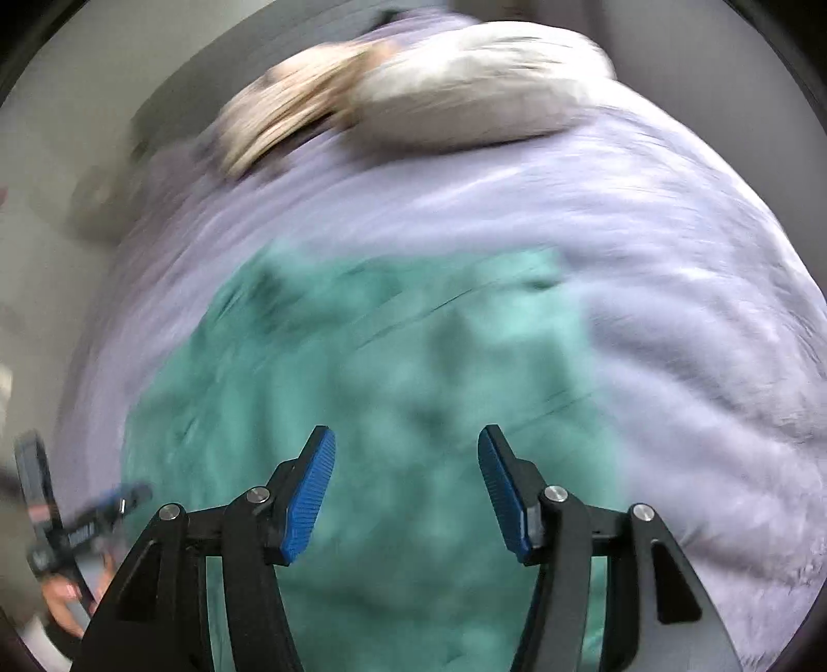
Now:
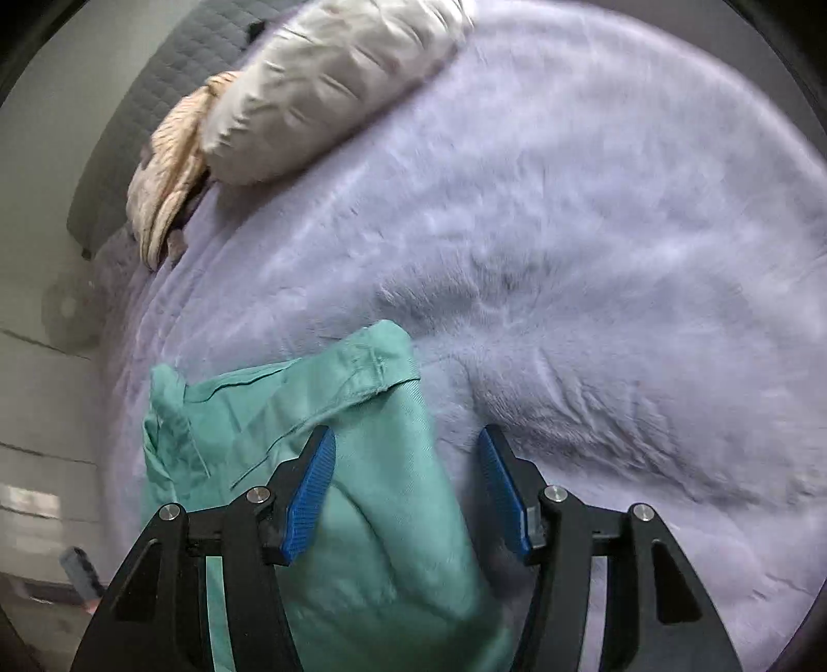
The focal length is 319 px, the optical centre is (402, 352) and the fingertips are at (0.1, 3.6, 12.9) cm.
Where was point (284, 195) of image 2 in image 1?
[423, 163]
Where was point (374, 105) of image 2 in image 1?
[524, 131]
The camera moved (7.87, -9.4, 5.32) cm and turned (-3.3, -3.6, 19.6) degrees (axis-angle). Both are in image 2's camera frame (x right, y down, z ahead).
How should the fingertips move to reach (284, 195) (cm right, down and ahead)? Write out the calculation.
Match in image 1: (423, 163)
Lens distortion: too large to triangulate
Estimated depth ≈ 25.4 cm
Right of the camera ≈ -10.9 cm
Down from the camera ≈ -14.5 cm
Offset = (right, down, depth) − fingertips = (-10.9, -14.5, 25.4) − (0.1, 3.6, 12.9) = (-11.0, -18.1, 12.5) cm
Between the fingers? no
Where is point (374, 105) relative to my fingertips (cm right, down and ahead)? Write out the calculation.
Match in image 1: (524, 131)
Lens distortion: too large to triangulate
Estimated depth ≈ 18.4 cm
Right of the camera ≈ -2.0 cm
Down from the camera ≈ -18.5 cm
Offset = (right, down, depth) − fingertips = (-2.0, -18.5, 18.4) − (0.1, 3.6, 12.9) = (-2.1, -22.1, 5.5) cm
Between the fingers? no
